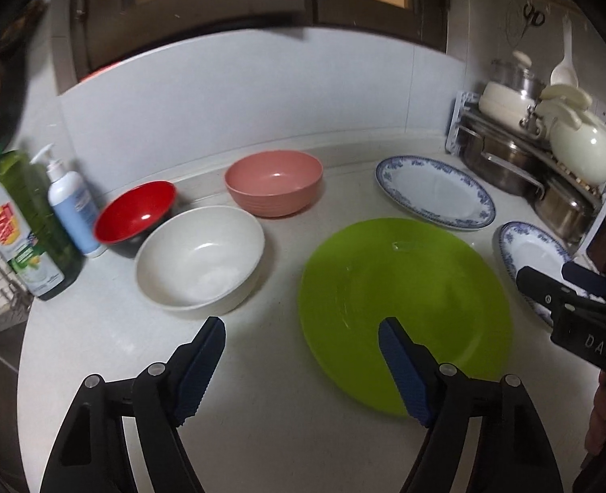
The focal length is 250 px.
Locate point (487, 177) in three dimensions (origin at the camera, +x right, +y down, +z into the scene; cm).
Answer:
(36.8, -14.1, 38.1)

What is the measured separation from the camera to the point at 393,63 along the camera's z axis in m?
0.310

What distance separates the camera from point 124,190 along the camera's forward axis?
288 mm

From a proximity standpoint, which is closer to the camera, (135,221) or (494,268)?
(494,268)

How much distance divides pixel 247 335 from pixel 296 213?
16.7cm

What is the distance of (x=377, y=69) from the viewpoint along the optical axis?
31.2 cm

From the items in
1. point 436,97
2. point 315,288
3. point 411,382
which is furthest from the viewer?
point 436,97

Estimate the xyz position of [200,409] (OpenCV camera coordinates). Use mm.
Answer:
(-77, 122, 144)

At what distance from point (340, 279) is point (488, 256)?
0.202 meters

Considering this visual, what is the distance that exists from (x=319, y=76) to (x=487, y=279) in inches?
13.30

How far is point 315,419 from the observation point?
0.142 metres

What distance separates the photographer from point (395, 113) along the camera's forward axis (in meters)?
0.381

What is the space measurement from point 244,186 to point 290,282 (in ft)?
0.506

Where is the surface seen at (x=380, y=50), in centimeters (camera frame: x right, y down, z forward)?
(12.3, -31.2, 28.9)

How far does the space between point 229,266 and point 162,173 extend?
0.609 ft

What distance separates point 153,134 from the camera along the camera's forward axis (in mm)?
262

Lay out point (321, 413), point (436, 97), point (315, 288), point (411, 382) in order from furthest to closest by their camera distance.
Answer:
point (436, 97)
point (315, 288)
point (321, 413)
point (411, 382)

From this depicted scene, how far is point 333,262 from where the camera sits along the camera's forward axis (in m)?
0.228

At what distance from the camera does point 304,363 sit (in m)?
0.174

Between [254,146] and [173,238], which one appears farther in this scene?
[254,146]

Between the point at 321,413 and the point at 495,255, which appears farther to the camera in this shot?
the point at 495,255

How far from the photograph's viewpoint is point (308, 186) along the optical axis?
0.853 feet

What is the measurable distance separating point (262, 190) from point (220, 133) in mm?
103
